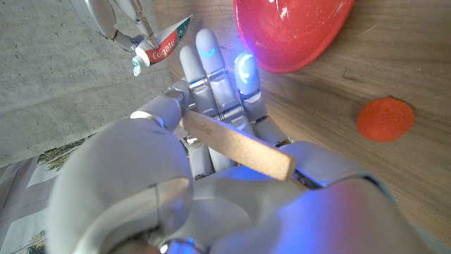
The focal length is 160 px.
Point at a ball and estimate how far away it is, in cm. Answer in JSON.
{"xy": [385, 118], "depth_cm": 15.1}
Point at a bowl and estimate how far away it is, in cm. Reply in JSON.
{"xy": [296, 28], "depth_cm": 22.4}
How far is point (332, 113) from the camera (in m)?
0.225
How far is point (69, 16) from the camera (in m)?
0.640
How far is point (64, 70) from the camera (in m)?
0.704
